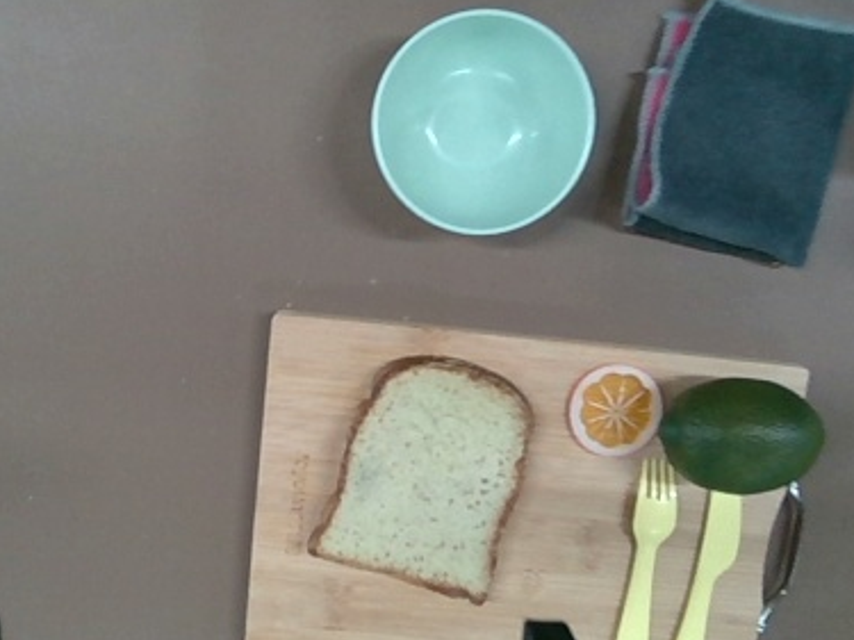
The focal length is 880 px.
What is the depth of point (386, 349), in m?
0.545
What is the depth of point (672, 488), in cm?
54.3
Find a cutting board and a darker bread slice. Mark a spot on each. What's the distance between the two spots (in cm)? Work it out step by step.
Cutting board: pixel (326, 618), depth ≈ 57.7 cm
Darker bread slice: pixel (431, 470), depth ≈ 52.9 cm
Offset in the image plane ≈ 12.3 cm
Depth offset = 57.7 - 52.9 = 4.8 cm
Total distance = √(offset in the image plane² + depth offset²) = √(12.3² + 4.8²) = 13.2 cm
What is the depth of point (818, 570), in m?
0.569
